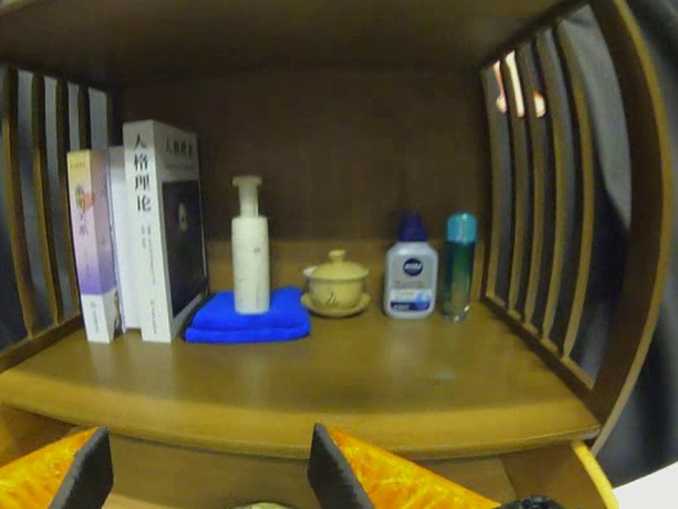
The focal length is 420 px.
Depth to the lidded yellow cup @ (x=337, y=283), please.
About 49.7 cm from the camera.
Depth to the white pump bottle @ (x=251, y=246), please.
About 47.9 cm from the camera.
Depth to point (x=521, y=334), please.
About 43.5 cm from the camera.
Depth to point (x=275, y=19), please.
About 35.7 cm from the camera.
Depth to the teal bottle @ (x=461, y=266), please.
About 49.8 cm from the camera.
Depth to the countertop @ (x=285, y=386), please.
About 33.5 cm from the camera.
